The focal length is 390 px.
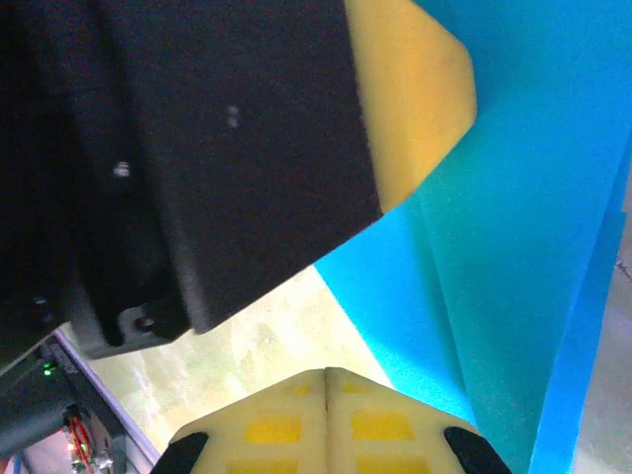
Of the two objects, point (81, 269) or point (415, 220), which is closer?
point (81, 269)

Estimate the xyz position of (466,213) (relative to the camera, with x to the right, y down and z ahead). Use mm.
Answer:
(35, -6, 90)

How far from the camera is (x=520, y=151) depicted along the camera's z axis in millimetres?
80

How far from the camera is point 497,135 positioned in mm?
82

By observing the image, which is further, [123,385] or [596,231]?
[123,385]

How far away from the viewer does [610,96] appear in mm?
68

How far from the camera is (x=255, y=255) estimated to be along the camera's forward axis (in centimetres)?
5.7

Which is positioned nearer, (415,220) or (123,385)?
(415,220)

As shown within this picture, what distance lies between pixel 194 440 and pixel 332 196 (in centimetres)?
4.5

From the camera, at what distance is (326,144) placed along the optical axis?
0.181ft

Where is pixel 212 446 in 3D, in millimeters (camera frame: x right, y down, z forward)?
(-17, 33, 60)

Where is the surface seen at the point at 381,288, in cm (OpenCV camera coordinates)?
(1.8, 1.5, 11.0)

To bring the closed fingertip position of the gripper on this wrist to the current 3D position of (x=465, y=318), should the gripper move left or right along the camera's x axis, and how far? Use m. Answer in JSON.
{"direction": "right", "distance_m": 0.035}

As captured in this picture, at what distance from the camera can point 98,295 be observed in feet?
0.205

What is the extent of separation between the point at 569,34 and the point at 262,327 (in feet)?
0.421

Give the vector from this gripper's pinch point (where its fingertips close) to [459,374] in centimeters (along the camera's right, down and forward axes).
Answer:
(3.5, -0.1, 0.7)

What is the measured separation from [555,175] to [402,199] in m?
0.038

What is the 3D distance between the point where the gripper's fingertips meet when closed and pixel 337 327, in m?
0.033

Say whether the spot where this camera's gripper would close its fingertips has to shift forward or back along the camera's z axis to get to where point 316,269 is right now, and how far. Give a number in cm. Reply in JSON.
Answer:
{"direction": "forward", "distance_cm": 3.1}

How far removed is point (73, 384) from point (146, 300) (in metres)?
0.337

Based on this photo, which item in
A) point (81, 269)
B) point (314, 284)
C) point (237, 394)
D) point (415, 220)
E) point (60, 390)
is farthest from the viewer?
point (60, 390)

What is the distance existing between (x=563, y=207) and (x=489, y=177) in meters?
0.016

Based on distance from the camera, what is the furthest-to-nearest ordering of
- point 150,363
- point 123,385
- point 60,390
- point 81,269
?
point 60,390, point 123,385, point 150,363, point 81,269

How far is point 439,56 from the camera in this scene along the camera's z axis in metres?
0.067

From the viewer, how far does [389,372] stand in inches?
4.52

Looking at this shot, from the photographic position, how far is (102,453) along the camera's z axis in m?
0.310

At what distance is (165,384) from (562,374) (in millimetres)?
209
